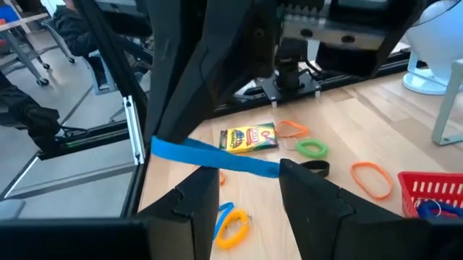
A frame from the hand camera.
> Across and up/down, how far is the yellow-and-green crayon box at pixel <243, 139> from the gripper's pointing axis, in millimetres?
right: 14 mm and down: 130 mm
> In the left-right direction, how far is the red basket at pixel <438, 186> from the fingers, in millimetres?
right: 233 mm
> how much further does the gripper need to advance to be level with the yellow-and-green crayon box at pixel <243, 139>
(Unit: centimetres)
approx. 33.6 cm
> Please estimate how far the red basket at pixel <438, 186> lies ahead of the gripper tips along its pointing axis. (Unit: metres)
approx. 0.137 m
